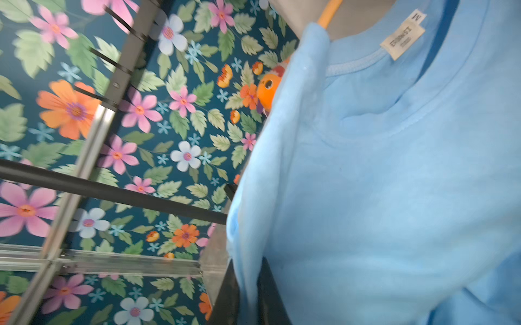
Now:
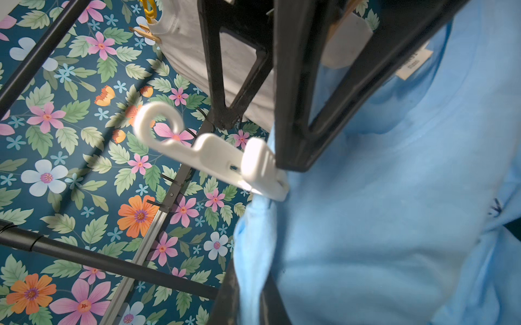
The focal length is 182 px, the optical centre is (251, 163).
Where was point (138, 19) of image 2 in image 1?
out of view
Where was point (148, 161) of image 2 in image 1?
[69, 25]
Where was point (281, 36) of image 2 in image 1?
moved
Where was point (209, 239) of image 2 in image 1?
[177, 149]
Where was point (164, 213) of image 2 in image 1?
[109, 110]
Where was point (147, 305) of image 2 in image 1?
[109, 212]
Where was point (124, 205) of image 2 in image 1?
[45, 93]
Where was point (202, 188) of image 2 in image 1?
[164, 84]
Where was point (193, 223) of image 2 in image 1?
[155, 128]
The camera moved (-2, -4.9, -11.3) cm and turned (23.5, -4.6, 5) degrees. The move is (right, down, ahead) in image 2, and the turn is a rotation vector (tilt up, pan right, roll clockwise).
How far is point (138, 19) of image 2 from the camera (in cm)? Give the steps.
Same point in image 1: out of view, so can't triangulate
Depth by eye: about 57.2 cm
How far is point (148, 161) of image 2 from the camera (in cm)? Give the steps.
Same point in image 1: (69, 25)
Lens distortion: small, but non-square pixels can throw off triangulation
Depth by eye: about 55.8 cm
